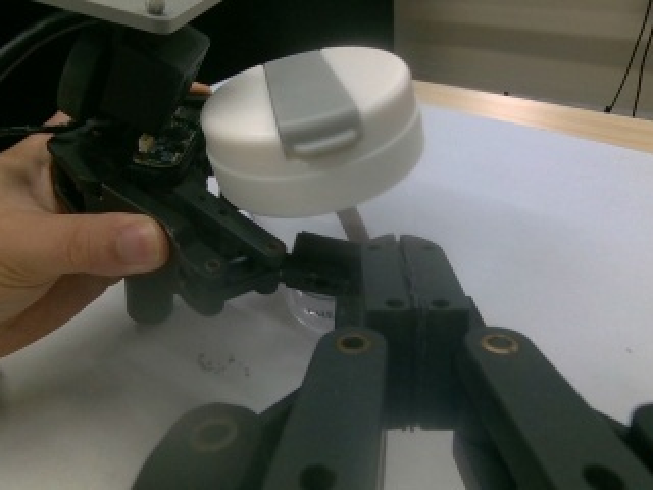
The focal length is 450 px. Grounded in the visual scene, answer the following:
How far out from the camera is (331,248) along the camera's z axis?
0.178 metres

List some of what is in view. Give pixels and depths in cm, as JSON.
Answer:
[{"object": "lid", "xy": [317, 143], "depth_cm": 13.8}]

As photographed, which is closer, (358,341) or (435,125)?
(358,341)

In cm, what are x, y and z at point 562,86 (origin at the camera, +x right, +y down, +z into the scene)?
(74.0, -49.7, 133.3)

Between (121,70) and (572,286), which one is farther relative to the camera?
(572,286)

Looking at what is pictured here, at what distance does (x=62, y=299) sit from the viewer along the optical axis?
0.192 m

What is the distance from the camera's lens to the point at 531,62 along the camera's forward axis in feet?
4.437

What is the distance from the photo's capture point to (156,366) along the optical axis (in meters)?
0.223

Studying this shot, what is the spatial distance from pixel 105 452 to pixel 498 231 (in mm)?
226

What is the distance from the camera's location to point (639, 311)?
0.643ft

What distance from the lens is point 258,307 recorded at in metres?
0.243

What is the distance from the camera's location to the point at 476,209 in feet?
0.911

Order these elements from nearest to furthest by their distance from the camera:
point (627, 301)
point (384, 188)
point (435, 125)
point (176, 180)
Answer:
point (384, 188) → point (176, 180) → point (627, 301) → point (435, 125)

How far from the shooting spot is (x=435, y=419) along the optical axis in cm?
7.9

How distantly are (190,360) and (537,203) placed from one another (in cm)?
22.2

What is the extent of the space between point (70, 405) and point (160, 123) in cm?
14.0

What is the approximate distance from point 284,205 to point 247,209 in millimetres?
16

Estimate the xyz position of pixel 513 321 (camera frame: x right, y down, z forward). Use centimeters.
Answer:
(8.9, 3.7, 20.5)
